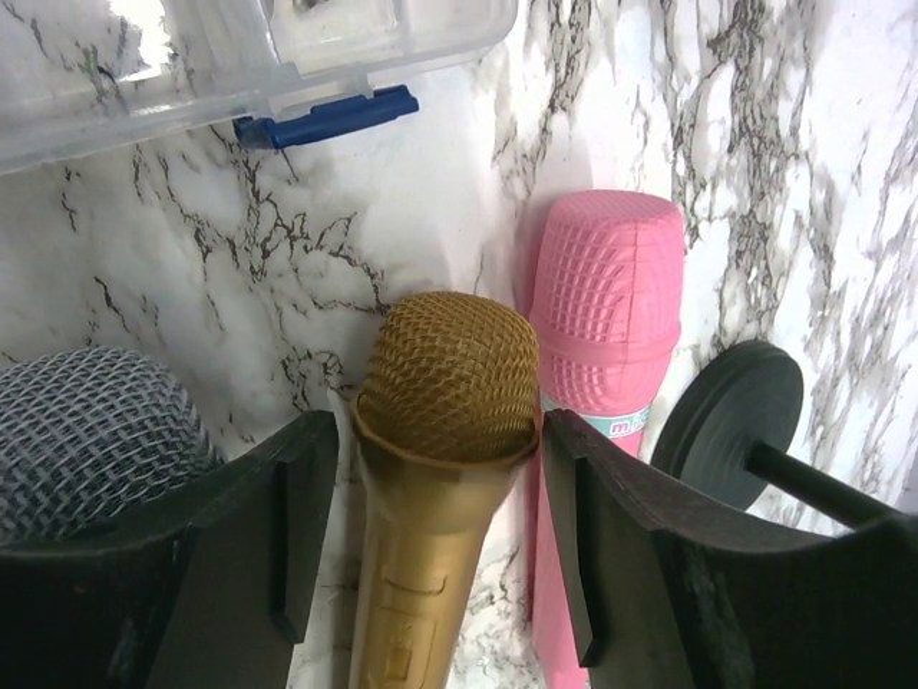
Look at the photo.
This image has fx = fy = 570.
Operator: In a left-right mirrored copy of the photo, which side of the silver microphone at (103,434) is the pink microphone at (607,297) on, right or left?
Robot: Left
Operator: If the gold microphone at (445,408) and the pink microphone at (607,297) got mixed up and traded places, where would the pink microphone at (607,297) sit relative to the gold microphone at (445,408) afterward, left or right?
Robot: Left
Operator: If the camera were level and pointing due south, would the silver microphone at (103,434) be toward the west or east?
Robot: East
